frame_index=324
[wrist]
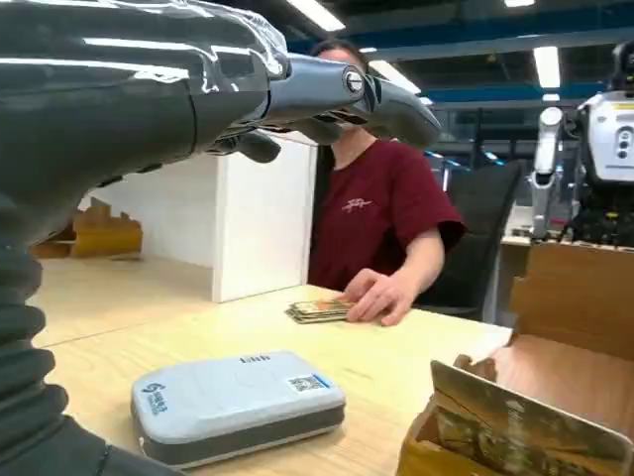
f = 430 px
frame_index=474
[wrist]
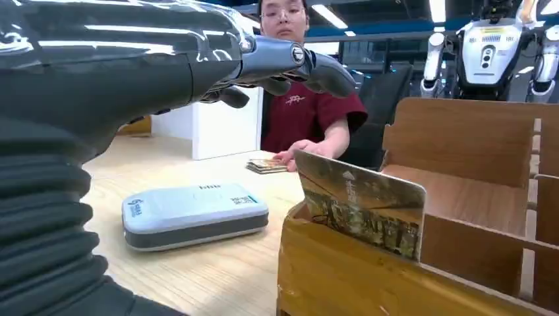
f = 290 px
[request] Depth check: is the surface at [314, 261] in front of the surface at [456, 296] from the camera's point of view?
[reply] Nope.
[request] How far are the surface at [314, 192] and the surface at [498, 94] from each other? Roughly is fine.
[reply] Approximately 194 centimetres.
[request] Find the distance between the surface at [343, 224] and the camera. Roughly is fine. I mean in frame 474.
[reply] Approximately 13 centimetres.
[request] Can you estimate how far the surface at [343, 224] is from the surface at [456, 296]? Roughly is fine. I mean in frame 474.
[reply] Approximately 5 centimetres.
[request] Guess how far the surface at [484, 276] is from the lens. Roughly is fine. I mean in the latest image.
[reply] Approximately 12 centimetres.
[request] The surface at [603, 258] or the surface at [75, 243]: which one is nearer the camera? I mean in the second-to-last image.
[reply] The surface at [603, 258].
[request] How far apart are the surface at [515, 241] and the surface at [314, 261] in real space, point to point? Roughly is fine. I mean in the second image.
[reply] Approximately 8 centimetres.
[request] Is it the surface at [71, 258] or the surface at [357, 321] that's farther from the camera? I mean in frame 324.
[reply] The surface at [71, 258].
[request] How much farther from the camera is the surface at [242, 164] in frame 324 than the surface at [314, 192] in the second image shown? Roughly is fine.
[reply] 48 centimetres.
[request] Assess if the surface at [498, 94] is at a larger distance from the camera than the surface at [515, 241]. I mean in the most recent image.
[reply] Yep.
